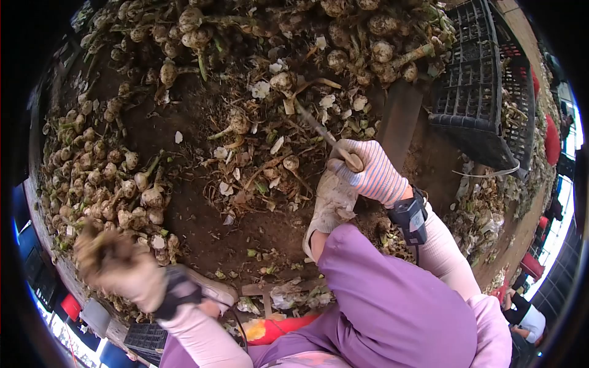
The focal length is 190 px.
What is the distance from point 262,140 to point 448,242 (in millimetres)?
383

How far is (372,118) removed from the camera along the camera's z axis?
366 mm

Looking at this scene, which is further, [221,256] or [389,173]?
[221,256]

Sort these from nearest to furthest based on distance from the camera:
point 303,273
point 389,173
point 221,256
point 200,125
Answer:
point 389,173
point 200,125
point 221,256
point 303,273

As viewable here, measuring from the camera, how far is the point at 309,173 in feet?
1.359

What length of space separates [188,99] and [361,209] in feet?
1.632

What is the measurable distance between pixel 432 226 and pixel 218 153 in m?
0.428

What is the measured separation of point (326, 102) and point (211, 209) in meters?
0.360

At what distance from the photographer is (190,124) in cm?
35.9

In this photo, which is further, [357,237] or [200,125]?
[200,125]

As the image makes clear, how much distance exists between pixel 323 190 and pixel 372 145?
171 mm

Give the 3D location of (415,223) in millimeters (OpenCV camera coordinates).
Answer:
(143, 39, 200)

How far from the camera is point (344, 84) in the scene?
0.342 metres

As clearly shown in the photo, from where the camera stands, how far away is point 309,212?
1.475ft

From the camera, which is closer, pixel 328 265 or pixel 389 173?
pixel 389 173

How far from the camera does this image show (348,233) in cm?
27.5

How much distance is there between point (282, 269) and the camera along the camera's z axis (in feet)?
1.640

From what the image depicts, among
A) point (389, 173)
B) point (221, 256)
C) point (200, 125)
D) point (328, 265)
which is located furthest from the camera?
point (221, 256)

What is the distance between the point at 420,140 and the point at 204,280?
0.714 metres

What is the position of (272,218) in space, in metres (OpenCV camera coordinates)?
(-0.067, 0.063, 0.446)

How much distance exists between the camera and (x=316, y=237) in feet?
1.258

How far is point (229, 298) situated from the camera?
46.4 centimetres

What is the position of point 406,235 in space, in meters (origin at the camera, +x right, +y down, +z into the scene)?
(0.140, 0.058, 0.216)
